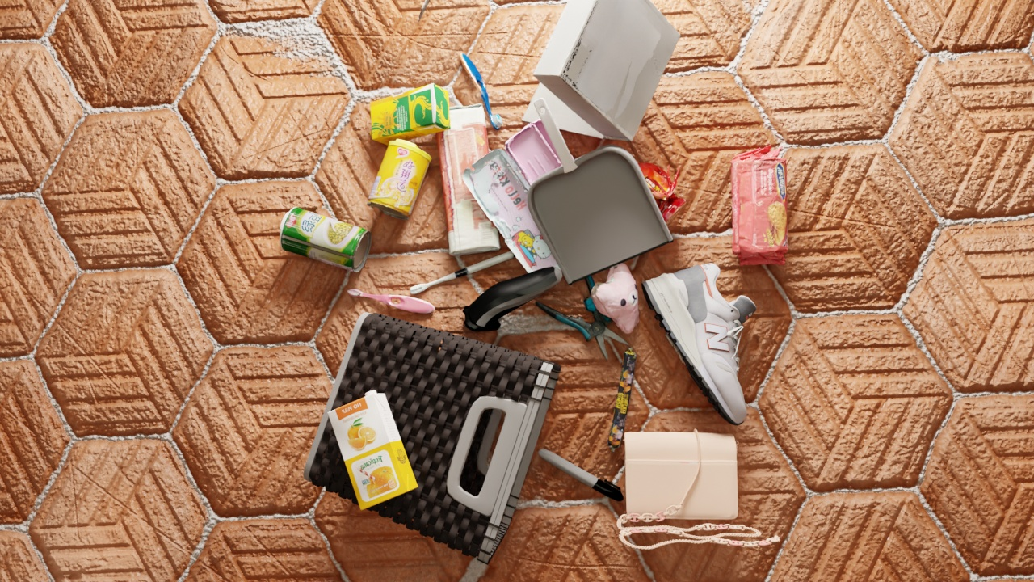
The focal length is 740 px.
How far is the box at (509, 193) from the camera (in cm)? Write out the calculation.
Edge pixels: (530, 122), (530, 272)
Real size ~ 22.0 cm
Apparent size = 272 - 122 = 150 px
Depth = focal length * real size / apparent size = 740 * 22.0 / 150 = 108.5 cm
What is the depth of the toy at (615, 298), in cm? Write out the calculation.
Edge pixels: (623, 263), (623, 332)
Real size ~ 10.1 cm
Apparent size = 332 - 263 = 69 px
Depth = focal length * real size / apparent size = 740 * 10.1 / 69 = 108.3 cm
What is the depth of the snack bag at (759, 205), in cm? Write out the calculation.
Edge pixels: (758, 148), (760, 264)
Real size ~ 16.7 cm
Apparent size = sqrt((760 - 758)**2 + (264 - 148)**2) = 116 px
Depth = focal length * real size / apparent size = 740 * 16.7 / 116 = 106.5 cm
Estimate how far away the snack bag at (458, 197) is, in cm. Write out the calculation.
Edge pixels: (460, 106), (476, 253)
Real size ~ 22.3 cm
Apparent size = sqrt((476 - 460)**2 + (253 - 106)**2) = 148 px
Depth = focal length * real size / apparent size = 740 * 22.3 / 148 = 111.5 cm
